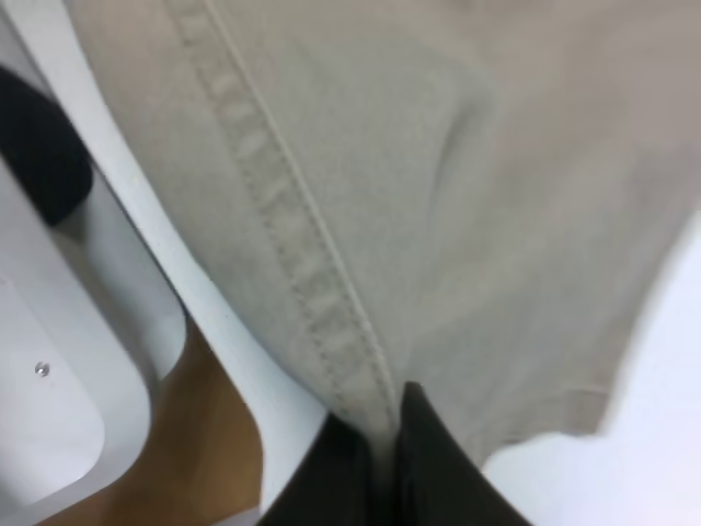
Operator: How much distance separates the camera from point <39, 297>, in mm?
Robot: 413 millimeters or so.
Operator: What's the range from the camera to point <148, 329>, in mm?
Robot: Roughly 580 millimeters.
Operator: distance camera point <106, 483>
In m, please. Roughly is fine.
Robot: Point <106, 483> sits about 0.44 meters away.
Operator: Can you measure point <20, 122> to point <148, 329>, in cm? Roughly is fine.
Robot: It comes to 19 centimeters.
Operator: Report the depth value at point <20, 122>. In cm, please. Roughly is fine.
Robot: Looks like 52 centimeters.
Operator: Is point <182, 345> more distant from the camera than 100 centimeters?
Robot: no
